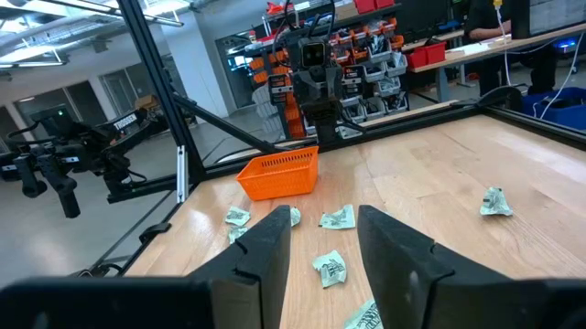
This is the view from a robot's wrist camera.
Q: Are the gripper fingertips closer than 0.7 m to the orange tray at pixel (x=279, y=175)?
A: Yep
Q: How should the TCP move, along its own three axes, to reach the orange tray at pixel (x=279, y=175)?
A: Left: 0.040 m, down: 0.145 m and forward: 0.404 m
